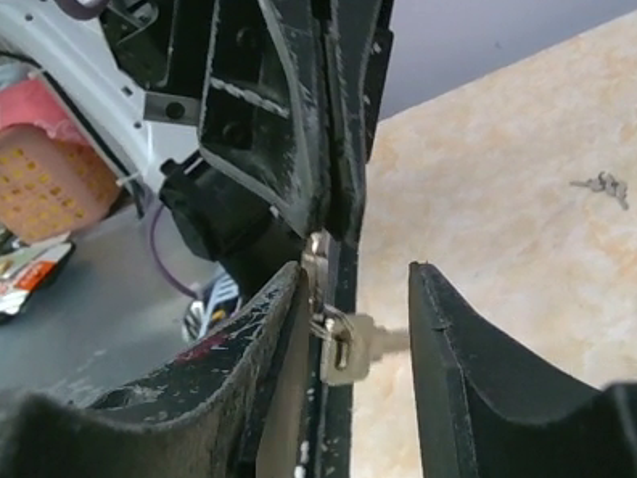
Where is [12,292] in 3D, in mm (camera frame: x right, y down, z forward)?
(-359, 61, 783)

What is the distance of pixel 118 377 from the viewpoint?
0.597 metres

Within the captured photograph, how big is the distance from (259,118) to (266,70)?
0.015 meters

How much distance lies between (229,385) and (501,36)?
737 millimetres

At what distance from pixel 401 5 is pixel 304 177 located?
0.637 m

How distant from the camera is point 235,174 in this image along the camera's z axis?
0.193 m

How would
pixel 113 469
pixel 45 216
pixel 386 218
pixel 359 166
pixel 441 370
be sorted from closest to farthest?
pixel 113 469
pixel 441 370
pixel 359 166
pixel 386 218
pixel 45 216

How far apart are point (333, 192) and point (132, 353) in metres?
0.516

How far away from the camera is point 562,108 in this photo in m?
0.564

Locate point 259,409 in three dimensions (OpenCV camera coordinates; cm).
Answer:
(-0.7, 2.2, 8.4)

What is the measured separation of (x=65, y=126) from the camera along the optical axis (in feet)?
2.701

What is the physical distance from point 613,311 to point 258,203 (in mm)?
275

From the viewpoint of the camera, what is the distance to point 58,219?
906mm

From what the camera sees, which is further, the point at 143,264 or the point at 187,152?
the point at 143,264

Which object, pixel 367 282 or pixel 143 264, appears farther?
pixel 143 264

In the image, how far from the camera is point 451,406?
8.0 centimetres

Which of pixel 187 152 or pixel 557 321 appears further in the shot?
pixel 187 152

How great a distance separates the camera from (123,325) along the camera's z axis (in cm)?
66.4

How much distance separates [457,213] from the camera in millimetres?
530

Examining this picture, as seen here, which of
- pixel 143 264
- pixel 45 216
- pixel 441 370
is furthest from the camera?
pixel 45 216

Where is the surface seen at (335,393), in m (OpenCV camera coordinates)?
(0.013, 0.108, 0.454)

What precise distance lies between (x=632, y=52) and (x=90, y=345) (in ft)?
2.008

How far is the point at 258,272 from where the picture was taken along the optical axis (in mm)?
540
